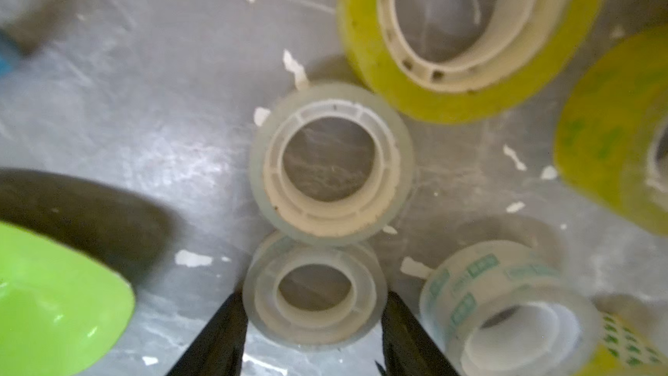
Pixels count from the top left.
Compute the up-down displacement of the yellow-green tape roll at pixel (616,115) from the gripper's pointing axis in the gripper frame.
up by 7.0 cm
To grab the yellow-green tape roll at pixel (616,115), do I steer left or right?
right
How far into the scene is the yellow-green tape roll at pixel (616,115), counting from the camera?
5.8 cm
